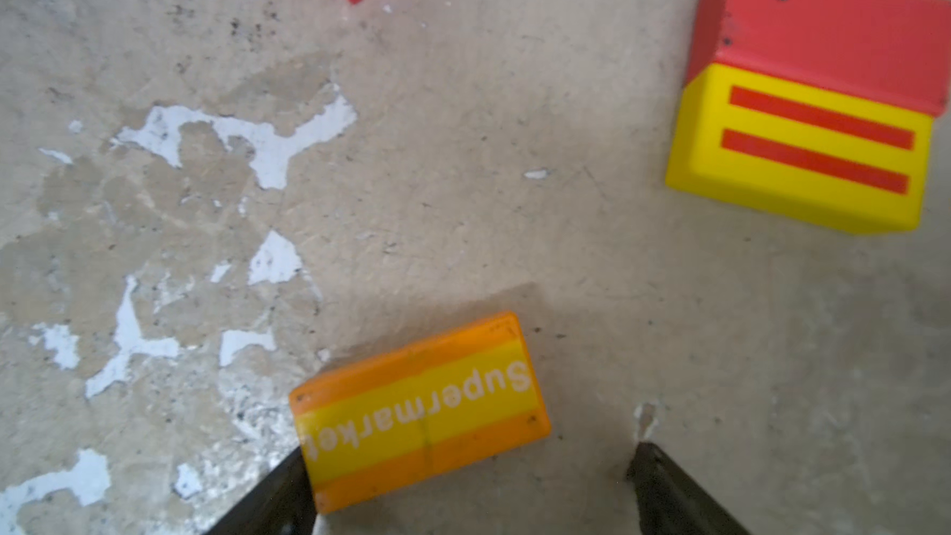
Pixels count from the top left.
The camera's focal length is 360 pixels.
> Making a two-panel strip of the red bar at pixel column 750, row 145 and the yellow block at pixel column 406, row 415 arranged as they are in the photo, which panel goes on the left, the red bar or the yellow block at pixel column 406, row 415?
the yellow block
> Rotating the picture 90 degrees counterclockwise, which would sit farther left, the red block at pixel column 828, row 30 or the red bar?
the red block
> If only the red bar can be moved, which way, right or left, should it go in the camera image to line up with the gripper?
left
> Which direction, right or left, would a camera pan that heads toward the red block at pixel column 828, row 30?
right
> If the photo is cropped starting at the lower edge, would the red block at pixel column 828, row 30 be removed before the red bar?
no
